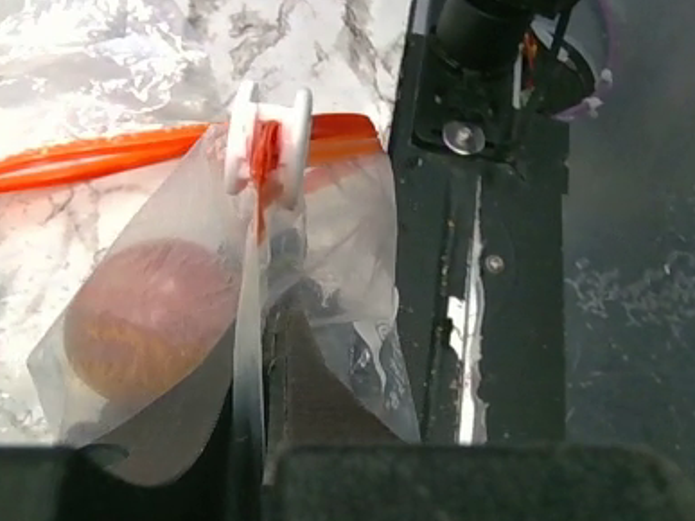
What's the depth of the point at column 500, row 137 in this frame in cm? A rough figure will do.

50 cm

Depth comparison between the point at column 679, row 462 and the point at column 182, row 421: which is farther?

The point at column 679, row 462

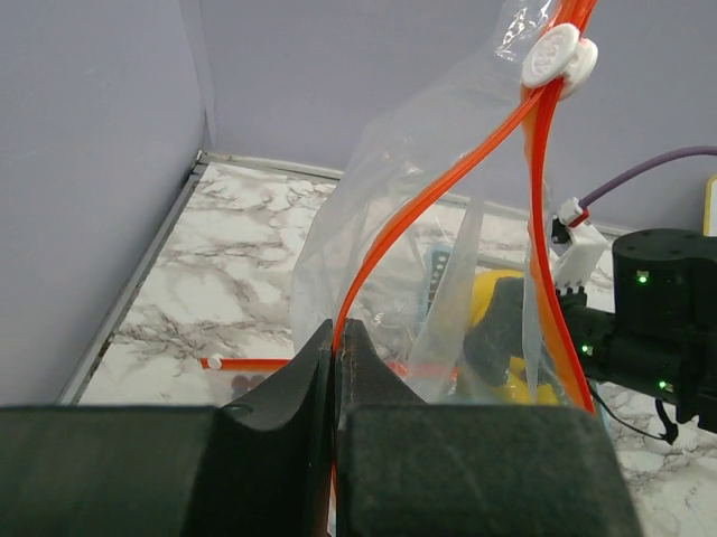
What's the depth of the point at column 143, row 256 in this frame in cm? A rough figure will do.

63 cm

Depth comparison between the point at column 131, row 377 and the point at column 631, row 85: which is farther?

The point at column 631, row 85

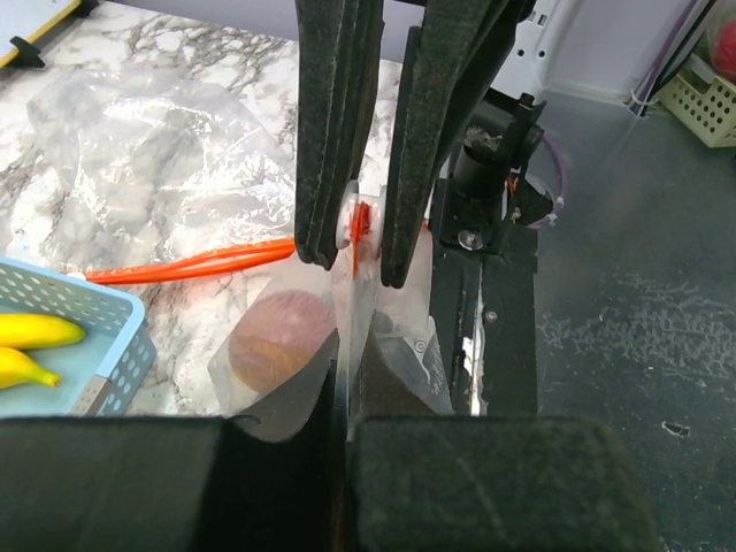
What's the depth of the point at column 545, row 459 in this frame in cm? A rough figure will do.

3 cm

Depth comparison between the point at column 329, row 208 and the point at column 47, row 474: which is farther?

The point at column 329, row 208

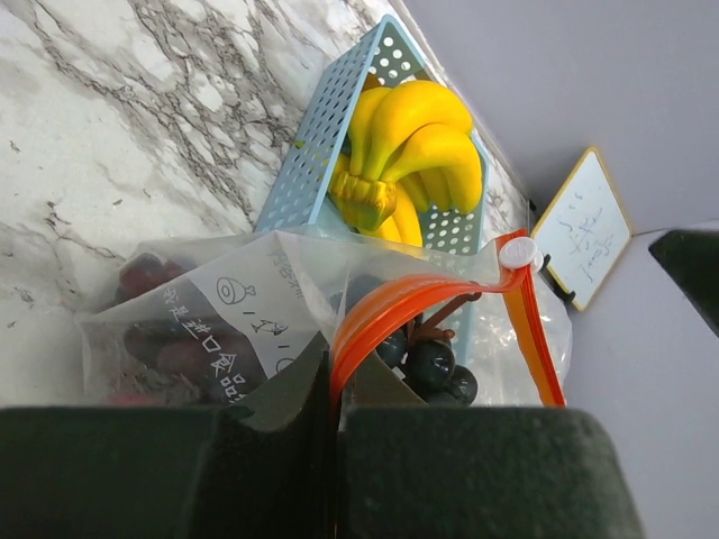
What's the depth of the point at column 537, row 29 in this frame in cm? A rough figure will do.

62 cm

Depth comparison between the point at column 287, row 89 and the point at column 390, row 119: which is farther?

The point at column 287, row 89

